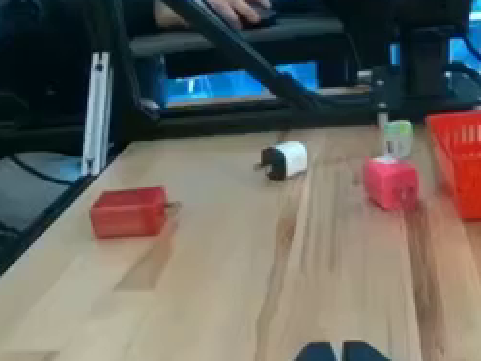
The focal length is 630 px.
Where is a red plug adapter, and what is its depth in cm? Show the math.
Position in the image: (128, 211)
Edges: (89, 216), (166, 209)
Span in the image = sqrt((166 - 89)^2 + (216 - 209)^2) = 77 px
Physical span ≈ 6.4 cm
Depth = focal length * physical span / span in the image = 630 * 6.4 / 77 = 52.4 cm
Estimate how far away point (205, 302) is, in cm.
42.4
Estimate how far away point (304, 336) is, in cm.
37.9
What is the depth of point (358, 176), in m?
0.60
